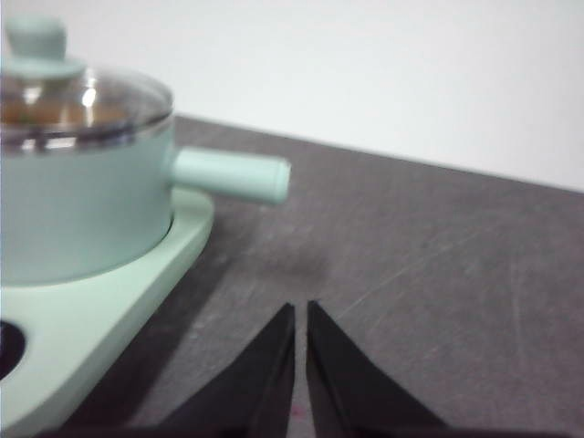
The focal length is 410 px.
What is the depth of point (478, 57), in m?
0.615
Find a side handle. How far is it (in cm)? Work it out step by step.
Pixel: (233, 176)
Edge pixels: (174, 164), (290, 183)
Size in pixels = √((290 - 174)² + (183 - 164)²) = 118 px
True size ≈ 7.8 cm
Depth = focal length · true size / size in pixels = 410 · 7.8 / 118 = 27.1 cm
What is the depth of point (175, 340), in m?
0.291
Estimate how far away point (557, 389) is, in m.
0.298
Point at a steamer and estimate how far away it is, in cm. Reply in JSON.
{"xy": [83, 202], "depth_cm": 23.0}
